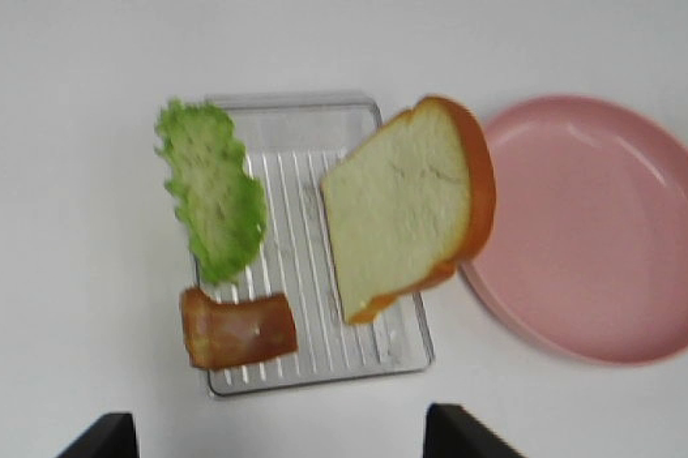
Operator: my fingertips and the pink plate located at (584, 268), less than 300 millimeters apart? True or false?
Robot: false
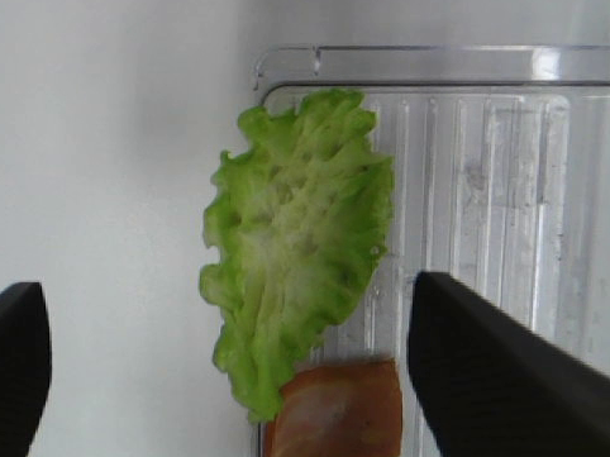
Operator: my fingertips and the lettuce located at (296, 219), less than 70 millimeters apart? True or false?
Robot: false
